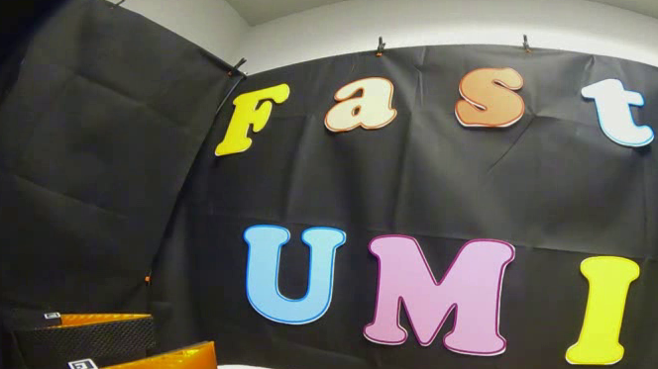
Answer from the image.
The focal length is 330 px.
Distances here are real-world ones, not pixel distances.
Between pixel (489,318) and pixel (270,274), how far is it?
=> Around 21 inches, point to point.
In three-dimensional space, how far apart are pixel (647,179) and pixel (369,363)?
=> roughly 32 inches
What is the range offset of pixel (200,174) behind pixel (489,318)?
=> Just about 19 inches.
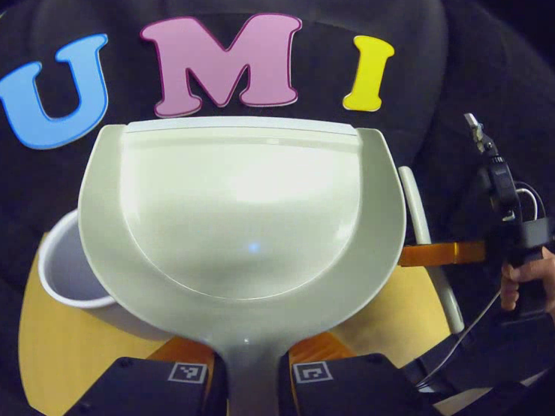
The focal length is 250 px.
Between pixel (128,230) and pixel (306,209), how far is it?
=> Around 5 inches, point to point.
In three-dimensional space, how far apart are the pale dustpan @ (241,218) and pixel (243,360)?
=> roughly 4 inches
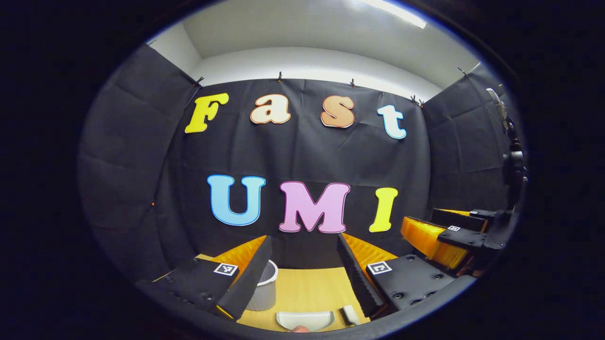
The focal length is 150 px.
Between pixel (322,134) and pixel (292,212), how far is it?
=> Around 10 inches, point to point.
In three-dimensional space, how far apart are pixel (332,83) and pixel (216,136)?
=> roughly 17 inches
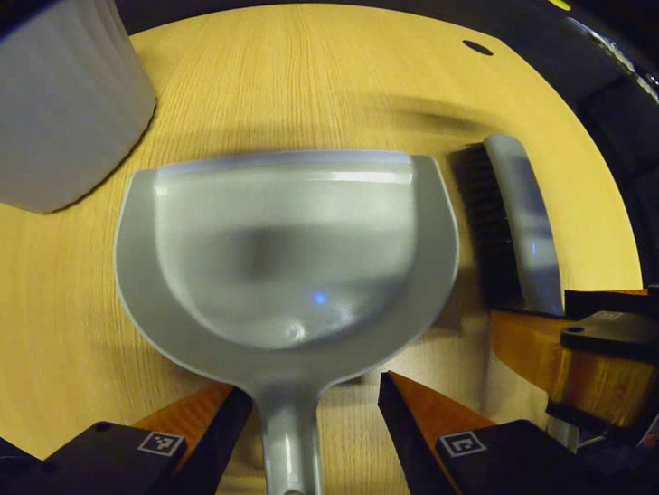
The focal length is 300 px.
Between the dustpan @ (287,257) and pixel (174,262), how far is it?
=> Around 3 inches, point to point.
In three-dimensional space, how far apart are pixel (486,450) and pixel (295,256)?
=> roughly 5 inches
